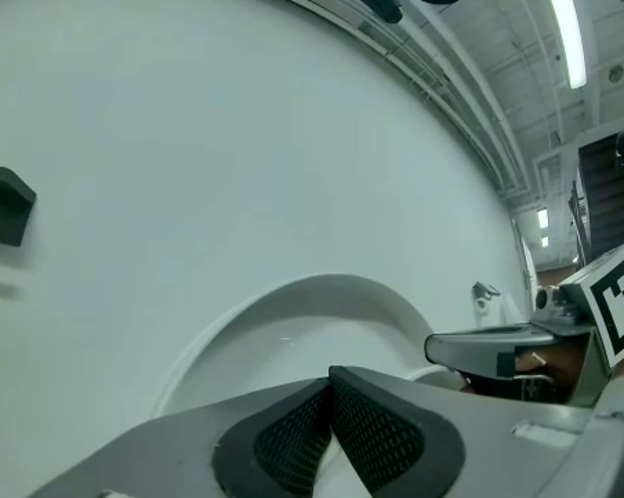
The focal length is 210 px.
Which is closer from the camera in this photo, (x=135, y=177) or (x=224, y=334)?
(x=224, y=334)

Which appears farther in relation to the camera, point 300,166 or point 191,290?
point 300,166

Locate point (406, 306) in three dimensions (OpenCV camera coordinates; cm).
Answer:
(11.0, 6.7, 22.5)

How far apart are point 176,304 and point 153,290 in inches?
1.52

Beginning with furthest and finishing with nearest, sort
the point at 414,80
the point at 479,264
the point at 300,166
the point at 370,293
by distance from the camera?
the point at 414,80, the point at 479,264, the point at 300,166, the point at 370,293

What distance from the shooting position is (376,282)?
0.206 m

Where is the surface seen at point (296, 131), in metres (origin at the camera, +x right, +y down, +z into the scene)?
(-0.043, -0.310, 0.515)

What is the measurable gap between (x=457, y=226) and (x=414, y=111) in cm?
77.4

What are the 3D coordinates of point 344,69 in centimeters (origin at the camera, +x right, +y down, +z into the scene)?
(14.0, -82.3, 79.1)

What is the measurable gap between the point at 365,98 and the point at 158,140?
2.726 feet

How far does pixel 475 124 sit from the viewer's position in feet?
4.964

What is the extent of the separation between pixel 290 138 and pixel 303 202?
182 millimetres

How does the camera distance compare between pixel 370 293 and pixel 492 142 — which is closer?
pixel 370 293

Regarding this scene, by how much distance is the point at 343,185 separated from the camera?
54.8cm

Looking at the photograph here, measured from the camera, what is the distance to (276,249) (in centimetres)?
39.1

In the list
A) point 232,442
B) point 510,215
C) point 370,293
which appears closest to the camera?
point 232,442

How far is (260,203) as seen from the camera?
39.7 centimetres

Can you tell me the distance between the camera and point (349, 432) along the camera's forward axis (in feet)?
0.243

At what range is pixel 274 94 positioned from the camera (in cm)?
51.7

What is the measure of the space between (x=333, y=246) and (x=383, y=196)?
11.38 inches

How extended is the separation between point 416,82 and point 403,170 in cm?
109.8

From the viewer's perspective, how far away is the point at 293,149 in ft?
1.601

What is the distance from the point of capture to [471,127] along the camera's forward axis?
1.553 m
